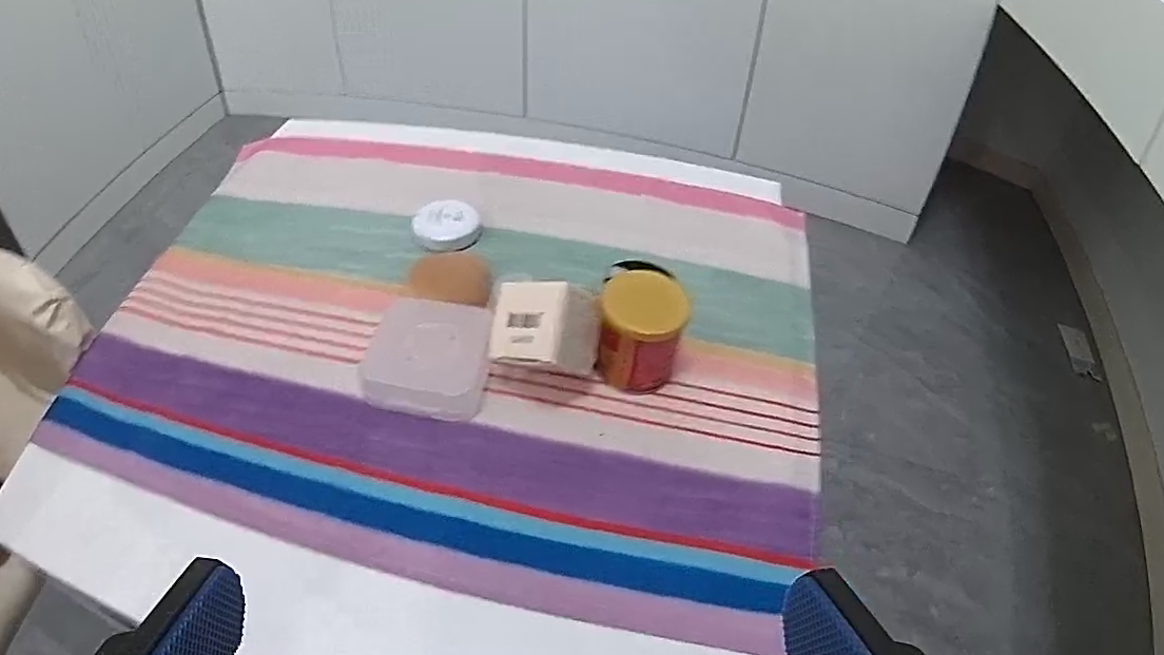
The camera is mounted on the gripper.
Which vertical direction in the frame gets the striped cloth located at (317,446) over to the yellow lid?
Up.
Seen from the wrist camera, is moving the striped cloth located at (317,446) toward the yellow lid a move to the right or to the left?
Right.
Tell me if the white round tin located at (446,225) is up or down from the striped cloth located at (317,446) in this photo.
Up.
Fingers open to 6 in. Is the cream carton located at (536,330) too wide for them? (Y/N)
N.
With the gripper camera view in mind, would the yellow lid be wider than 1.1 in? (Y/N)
Y.
